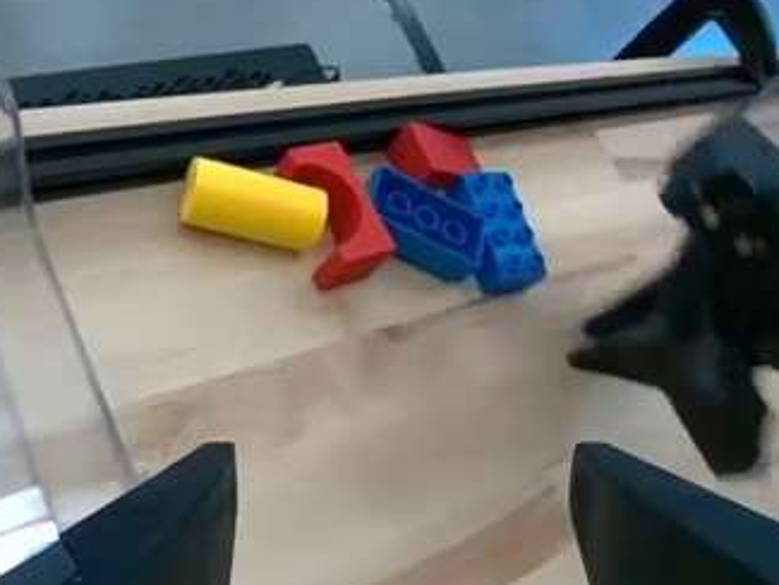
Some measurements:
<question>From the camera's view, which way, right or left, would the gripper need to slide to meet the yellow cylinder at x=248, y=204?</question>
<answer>left</answer>
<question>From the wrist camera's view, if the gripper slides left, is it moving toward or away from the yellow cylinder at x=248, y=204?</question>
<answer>toward</answer>
